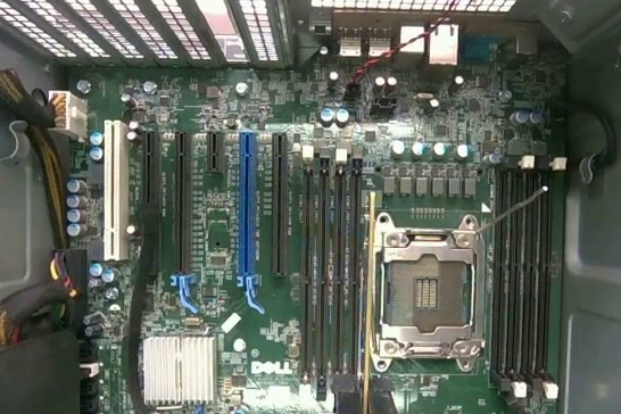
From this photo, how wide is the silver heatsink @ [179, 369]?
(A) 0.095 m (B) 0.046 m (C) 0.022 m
B
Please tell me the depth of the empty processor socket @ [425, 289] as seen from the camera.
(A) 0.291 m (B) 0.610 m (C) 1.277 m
A
